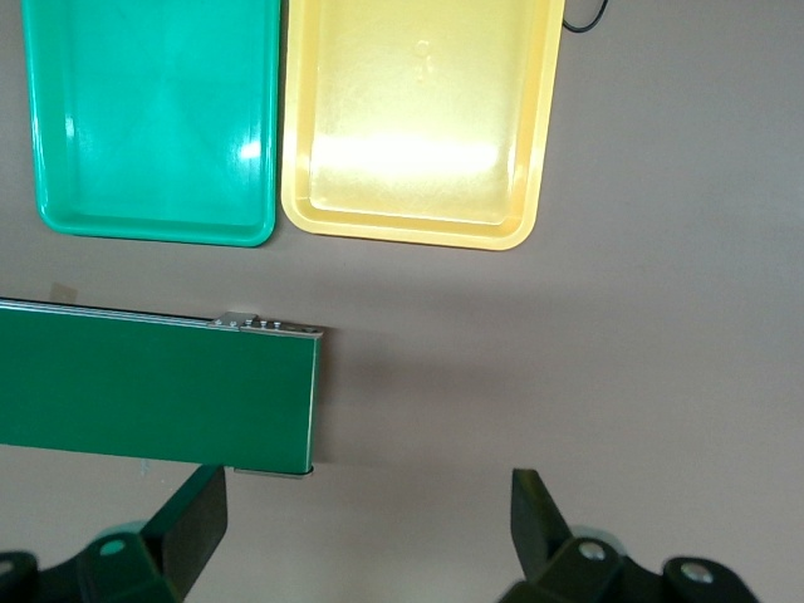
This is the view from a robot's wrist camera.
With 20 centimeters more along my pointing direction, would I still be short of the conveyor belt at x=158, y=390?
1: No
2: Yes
2: Yes
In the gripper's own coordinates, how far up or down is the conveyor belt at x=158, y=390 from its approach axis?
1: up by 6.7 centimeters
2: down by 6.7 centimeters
2: down by 6.7 centimeters
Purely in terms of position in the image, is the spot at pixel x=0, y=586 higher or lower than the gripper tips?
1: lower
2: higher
1: lower
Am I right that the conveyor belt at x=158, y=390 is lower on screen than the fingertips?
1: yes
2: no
2: no
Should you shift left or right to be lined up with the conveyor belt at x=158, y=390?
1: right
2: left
2: left
